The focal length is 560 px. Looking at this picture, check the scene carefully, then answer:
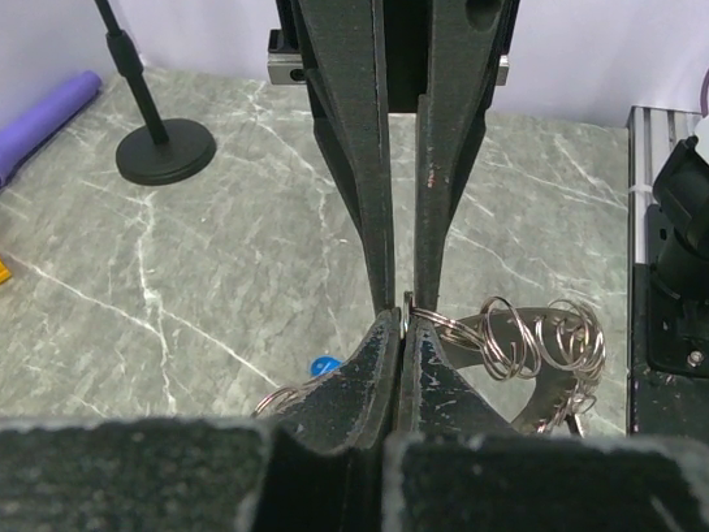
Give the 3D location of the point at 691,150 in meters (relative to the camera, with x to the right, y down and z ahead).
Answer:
(0.252, -0.087, 0.388)

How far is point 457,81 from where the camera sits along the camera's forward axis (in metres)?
0.128

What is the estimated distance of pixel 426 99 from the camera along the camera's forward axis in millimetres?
133

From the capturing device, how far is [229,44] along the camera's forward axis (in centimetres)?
81.4

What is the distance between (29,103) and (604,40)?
0.692m

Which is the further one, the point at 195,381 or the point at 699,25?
the point at 699,25

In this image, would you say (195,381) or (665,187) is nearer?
(665,187)

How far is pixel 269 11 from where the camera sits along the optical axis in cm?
75.2

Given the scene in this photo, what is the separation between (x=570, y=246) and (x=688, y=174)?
0.522 feet

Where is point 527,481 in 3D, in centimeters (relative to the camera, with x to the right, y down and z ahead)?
(1.0, 1.2, 3.1)

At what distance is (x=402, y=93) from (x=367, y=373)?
77 millimetres

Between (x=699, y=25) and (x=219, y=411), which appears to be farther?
(x=699, y=25)

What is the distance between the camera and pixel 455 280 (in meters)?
0.525

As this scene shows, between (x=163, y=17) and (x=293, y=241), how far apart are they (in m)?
0.449

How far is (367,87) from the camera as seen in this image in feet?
0.429

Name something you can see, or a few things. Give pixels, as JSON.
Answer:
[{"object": "wide grey metal keyring", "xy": [539, 342]}]

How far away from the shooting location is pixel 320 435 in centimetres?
7.5

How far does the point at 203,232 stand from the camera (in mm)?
602
